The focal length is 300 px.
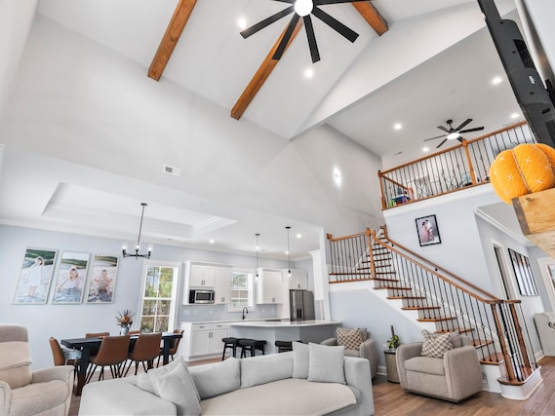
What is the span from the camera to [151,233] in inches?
274

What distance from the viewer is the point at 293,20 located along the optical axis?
146 inches

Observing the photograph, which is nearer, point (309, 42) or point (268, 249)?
point (309, 42)

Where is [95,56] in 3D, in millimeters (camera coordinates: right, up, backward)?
(-2562, 2140, -4166)

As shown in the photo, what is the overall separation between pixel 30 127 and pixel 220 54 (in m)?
2.89

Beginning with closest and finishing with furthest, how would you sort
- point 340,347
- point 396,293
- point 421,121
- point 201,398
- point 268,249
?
point 201,398
point 340,347
point 396,293
point 421,121
point 268,249

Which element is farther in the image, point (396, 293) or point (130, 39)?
point (396, 293)

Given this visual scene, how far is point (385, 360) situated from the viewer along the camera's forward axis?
16.1 feet

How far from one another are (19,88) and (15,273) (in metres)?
3.89

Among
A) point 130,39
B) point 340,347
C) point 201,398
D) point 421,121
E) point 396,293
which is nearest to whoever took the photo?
point 201,398

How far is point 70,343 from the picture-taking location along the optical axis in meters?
4.29

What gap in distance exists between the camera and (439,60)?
5758 millimetres

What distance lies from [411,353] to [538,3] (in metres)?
4.62

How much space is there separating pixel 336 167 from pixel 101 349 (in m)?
6.18

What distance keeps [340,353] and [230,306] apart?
5968 millimetres

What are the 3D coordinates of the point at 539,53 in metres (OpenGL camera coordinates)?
(0.94, 0.55, -1.05)

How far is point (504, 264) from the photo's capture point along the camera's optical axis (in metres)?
6.16

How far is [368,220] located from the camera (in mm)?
8283

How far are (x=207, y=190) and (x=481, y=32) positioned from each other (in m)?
4.63

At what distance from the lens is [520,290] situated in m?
6.29

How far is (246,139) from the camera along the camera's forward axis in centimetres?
567

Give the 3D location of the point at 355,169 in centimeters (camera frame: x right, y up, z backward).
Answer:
(222, 111, -838)

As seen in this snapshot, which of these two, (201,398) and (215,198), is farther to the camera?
(215,198)
